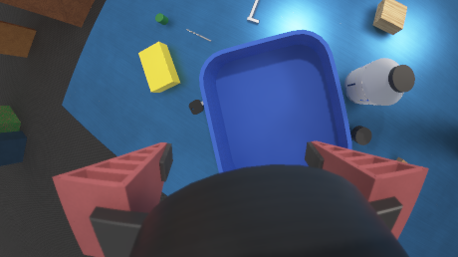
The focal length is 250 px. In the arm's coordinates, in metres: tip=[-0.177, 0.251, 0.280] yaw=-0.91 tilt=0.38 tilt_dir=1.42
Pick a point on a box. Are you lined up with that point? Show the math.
Box: at (158, 68)
Going straight down, the gripper lands at: (272, 114)
Error right in the picture ≈ -0.202 m
Error up in the picture ≈ 0.084 m
Picture right, in the arm's axes = (cos(yaw), sin(yaw)) = (cos(-0.91), sin(-0.91)) = (0.614, -0.790)
Picture up, in the arm's axes = (-sin(yaw), cos(yaw)) = (0.790, 0.614)
Move = error right × picture right + error up × picture up = -0.202 × (0.614, -0.790) + 0.084 × (0.790, 0.614) = (-0.058, 0.211) m
New position = tip + move = (-0.177, 0.251) + (-0.058, 0.211) = (-0.235, 0.462) m
Distance to move = √((-0.058)² + 0.211²) = 0.219 m
Lined up (within 0.02 m)? 0.219 ≥ 0.02, so no
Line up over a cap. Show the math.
Cap: at (361, 134)
Going straight down, the gripper lands at: (272, 114)
Error right in the picture ≈ 0.152 m
Error up in the picture ≈ -0.033 m
Picture right, in the arm's axes = (cos(yaw), sin(yaw)) = (cos(-0.91), sin(-0.91)) = (0.614, -0.790)
Picture up, in the arm's axes = (-sin(yaw), cos(yaw)) = (0.790, 0.614)
Move = error right × picture right + error up × picture up = 0.152 × (0.614, -0.790) + (-0.033) × (0.790, 0.614) = (0.067, -0.140) m
New position = tip + move = (-0.177, 0.251) + (0.067, -0.140) = (-0.110, 0.111) m
Distance to move = √(0.067² + (-0.140)²) = 0.155 m
Lined up before moving (within 0.02 m)? 0.155 ≥ 0.02, so no
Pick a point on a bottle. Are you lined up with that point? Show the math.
Bottle: at (379, 83)
Going straight down, the gripper lands at: (272, 114)
Error right in the picture ≈ 0.138 m
Error up in the picture ≈ 0.044 m
Picture right, in the arm's axes = (cos(yaw), sin(yaw)) = (cos(-0.91), sin(-0.91)) = (0.614, -0.790)
Picture up, in the arm's axes = (-sin(yaw), cos(yaw)) = (0.790, 0.614)
Move = error right × picture right + error up × picture up = 0.138 × (0.614, -0.790) + 0.044 × (0.790, 0.614) = (0.119, -0.082) m
New position = tip + move = (-0.177, 0.251) + (0.119, -0.082) = (-0.058, 0.169) m
Distance to move = √(0.119² + (-0.082)²) = 0.145 m
Lined up (within 0.02 m)? 0.145 ≥ 0.02, so no
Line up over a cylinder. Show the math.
Cylinder: at (161, 19)
Going straight down, the gripper lands at: (272, 114)
Error right in the picture ≈ -0.205 m
Error up in the picture ≈ 0.181 m
Picture right, in the arm's axes = (cos(yaw), sin(yaw)) = (cos(-0.91), sin(-0.91)) = (0.614, -0.790)
Picture up, in the arm's axes = (-sin(yaw), cos(yaw)) = (0.790, 0.614)
Move = error right × picture right + error up × picture up = -0.205 × (0.614, -0.790) + 0.181 × (0.790, 0.614) = (0.017, 0.273) m
New position = tip + move = (-0.177, 0.251) + (0.017, 0.273) = (-0.160, 0.524) m
Distance to move = √(0.017² + 0.273²) = 0.274 m
Lined up before moving (within 0.02 m)? 0.274 ≥ 0.02, so no
